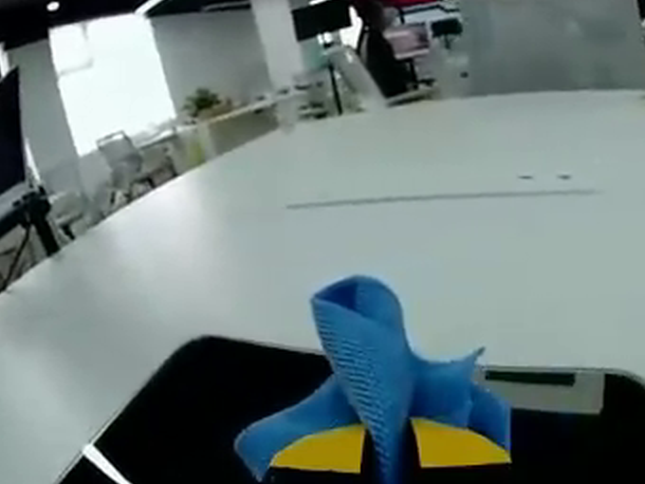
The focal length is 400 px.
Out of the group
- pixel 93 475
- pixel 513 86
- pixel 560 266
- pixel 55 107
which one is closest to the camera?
pixel 93 475

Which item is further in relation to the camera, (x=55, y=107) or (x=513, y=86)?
(x=55, y=107)

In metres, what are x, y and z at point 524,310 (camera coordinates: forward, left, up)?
(0.174, -0.097, -0.033)

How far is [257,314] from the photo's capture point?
0.241m

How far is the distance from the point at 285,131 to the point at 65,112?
4.369 m

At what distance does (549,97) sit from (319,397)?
759 mm

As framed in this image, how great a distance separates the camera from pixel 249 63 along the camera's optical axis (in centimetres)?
611.8

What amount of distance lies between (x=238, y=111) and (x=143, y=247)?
3481 millimetres

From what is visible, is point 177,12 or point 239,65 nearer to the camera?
point 177,12

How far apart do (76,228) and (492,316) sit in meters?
4.497

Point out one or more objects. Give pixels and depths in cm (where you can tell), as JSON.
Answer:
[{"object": "mirror", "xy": [215, 409]}, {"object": "blue cloth", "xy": [376, 361], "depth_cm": 12.0}]

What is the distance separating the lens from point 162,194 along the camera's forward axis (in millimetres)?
706

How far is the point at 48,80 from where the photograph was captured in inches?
144.56

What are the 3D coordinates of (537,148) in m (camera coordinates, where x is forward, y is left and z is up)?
(0.388, -0.234, 0.104)

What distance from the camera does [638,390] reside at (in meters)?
0.104

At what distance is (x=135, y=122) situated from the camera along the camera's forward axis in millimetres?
4662

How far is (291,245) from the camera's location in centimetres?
32.2

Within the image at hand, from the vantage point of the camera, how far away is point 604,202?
9.53 inches
